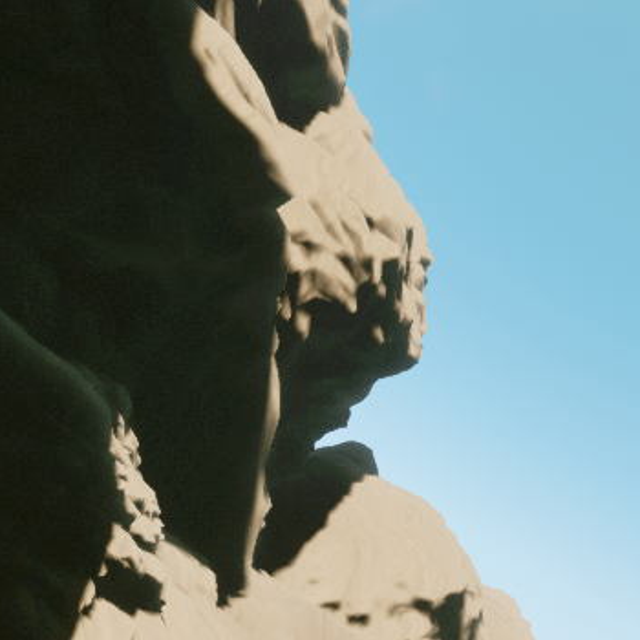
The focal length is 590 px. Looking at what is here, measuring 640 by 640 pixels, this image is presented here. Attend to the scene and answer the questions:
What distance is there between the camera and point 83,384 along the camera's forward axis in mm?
16866

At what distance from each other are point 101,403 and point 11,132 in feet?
26.8

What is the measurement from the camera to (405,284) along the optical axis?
5273cm

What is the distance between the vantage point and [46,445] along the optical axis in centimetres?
1574

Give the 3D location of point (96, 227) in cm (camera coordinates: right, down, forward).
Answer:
(-768, -338, 2224)

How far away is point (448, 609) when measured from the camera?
4045cm

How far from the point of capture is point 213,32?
23101 millimetres

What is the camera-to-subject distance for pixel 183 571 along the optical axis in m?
23.3

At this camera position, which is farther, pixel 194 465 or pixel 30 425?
pixel 194 465

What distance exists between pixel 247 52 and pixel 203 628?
34008 mm

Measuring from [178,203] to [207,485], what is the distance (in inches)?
524

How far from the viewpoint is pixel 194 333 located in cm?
2719

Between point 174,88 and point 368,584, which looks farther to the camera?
point 368,584

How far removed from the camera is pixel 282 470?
154ft

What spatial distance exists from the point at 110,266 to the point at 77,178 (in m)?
5.16

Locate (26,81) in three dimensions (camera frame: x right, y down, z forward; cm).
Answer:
(-785, -663, 1725)

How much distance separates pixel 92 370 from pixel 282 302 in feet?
42.7

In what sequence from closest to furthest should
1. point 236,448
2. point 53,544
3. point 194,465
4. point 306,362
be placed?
1. point 53,544
2. point 194,465
3. point 236,448
4. point 306,362

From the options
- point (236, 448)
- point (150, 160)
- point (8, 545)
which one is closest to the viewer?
point (8, 545)

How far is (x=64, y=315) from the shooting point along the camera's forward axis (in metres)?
21.0

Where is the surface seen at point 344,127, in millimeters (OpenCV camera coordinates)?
(2258, -16354, 48543)

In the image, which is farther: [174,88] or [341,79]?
[341,79]

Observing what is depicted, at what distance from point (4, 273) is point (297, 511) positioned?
89.9ft
